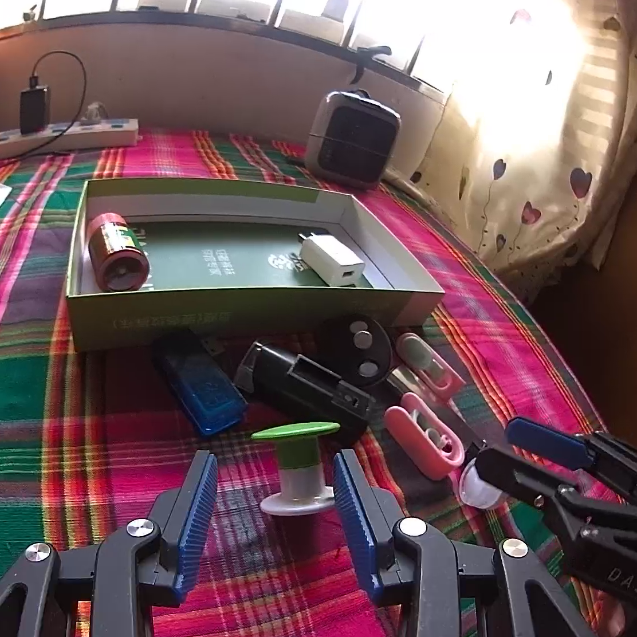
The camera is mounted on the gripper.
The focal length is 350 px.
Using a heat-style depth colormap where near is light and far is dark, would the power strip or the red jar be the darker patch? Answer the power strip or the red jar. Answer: The power strip.
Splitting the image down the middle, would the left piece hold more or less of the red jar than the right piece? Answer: More.
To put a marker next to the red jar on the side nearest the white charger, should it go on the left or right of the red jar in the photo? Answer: Right.
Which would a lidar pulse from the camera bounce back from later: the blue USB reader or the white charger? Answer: The white charger.
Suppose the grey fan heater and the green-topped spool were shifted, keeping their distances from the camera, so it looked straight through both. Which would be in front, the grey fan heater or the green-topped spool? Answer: The green-topped spool.
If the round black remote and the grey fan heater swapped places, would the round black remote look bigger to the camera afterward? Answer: No.
